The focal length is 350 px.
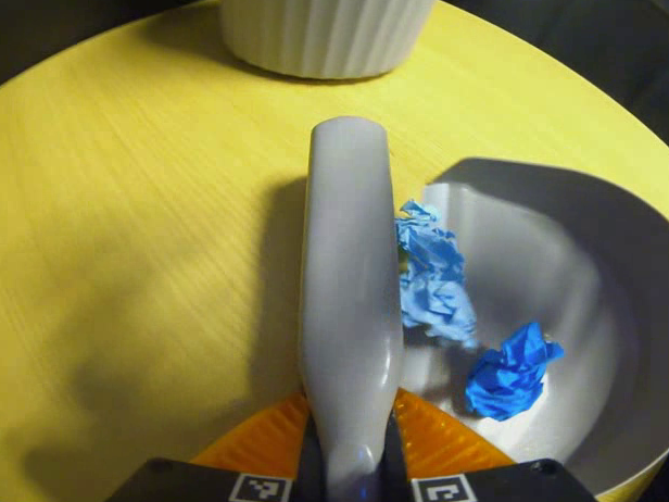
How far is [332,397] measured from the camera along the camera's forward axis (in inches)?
4.02

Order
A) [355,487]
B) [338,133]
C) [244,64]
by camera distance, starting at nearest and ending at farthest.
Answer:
1. [355,487]
2. [338,133]
3. [244,64]

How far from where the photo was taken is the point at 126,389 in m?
0.15

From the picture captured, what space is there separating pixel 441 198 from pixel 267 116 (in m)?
0.15

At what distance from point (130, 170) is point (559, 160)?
372 millimetres

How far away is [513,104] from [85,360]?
44.9cm

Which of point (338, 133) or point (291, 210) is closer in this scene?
point (338, 133)

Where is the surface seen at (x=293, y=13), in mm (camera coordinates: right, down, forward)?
(-34, -202, 203)

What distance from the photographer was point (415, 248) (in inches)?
6.53

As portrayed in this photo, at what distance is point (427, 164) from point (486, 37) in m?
0.35

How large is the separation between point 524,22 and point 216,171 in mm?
818

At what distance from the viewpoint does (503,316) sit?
0.613 ft

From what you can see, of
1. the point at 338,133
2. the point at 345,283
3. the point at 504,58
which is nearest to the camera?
the point at 345,283

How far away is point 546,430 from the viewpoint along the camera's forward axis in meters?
0.16

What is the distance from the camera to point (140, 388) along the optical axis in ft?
0.51

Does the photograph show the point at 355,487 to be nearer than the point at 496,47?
Yes

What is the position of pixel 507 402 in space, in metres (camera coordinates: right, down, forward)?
(0.086, 0.089, 0.144)

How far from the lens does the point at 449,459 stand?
0.08 metres

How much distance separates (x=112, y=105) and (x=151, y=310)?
0.21 m

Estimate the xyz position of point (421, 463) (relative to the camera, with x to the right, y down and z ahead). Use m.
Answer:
(0.024, 0.071, 0.081)

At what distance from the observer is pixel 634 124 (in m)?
0.36

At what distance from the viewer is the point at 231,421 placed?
0.15 metres

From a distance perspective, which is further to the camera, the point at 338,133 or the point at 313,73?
the point at 313,73
